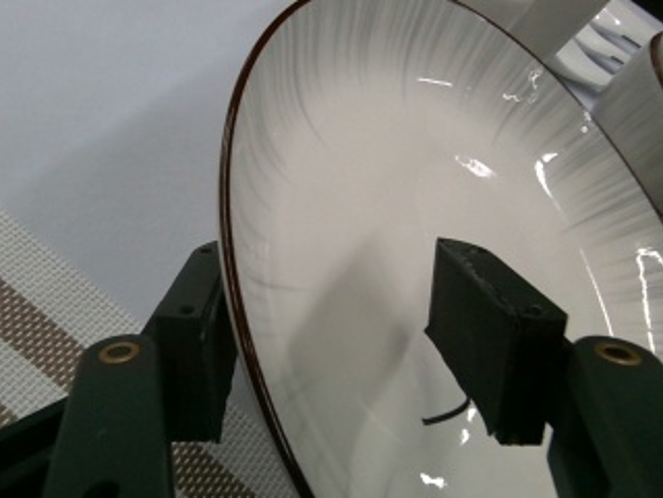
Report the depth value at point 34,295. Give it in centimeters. 12.1 cm
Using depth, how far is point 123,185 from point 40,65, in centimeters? 5.9 cm
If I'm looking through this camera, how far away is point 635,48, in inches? 14.2 in
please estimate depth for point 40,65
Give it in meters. 0.157 m
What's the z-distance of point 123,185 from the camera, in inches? 5.8 in
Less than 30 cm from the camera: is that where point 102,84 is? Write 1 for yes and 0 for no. 1
